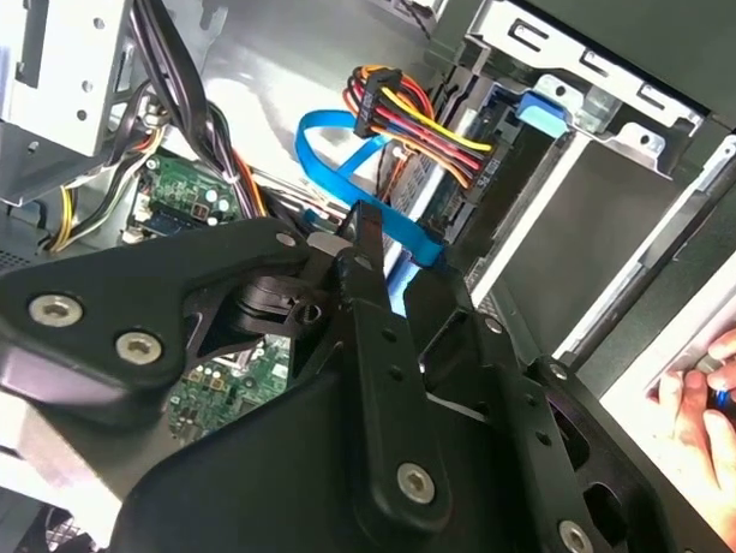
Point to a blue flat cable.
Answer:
(396, 229)

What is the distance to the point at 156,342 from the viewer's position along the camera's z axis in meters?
0.071

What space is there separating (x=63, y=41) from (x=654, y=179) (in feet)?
0.741

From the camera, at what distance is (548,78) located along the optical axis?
156 mm

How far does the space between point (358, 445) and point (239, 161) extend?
0.222 metres

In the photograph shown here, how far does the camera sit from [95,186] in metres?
0.332

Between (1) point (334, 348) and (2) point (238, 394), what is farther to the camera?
(2) point (238, 394)

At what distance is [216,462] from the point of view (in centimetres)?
6.3

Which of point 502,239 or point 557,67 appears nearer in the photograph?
point 557,67

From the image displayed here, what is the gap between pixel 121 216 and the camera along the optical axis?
0.342 m

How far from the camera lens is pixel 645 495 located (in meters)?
0.092

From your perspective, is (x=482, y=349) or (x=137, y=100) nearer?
(x=482, y=349)

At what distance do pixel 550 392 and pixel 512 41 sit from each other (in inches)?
4.06

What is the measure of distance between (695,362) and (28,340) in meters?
0.478

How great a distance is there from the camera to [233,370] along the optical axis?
0.396 meters

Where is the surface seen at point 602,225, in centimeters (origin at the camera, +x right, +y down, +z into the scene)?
(11.6, -2.5, 23.3)

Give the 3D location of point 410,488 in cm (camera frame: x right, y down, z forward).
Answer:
(0.6, 2.9, 6.5)

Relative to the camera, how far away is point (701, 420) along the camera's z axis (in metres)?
0.388
